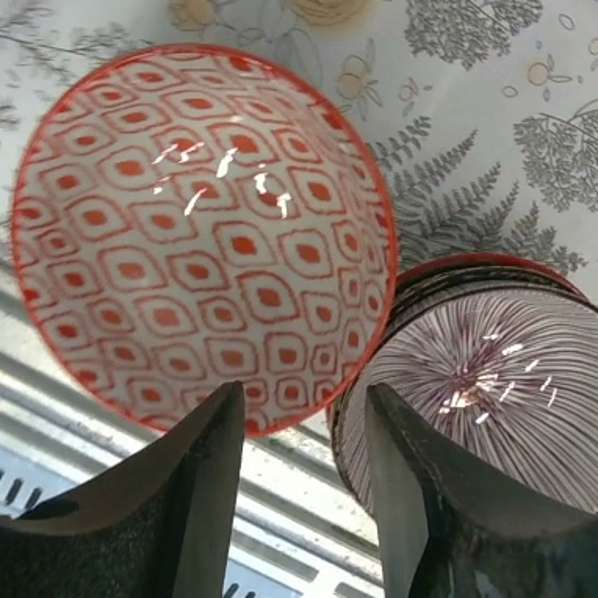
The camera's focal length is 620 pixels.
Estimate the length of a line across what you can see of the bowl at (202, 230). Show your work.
Physical size ≈ 11.6 cm
Opposite edges: (11, 226), (395, 251)
Apparent size = sqrt((395 - 11)^2 + (251 - 226)^2) = 385 px
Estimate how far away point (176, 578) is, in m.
0.073
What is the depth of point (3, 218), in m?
0.282
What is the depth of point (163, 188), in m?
0.219
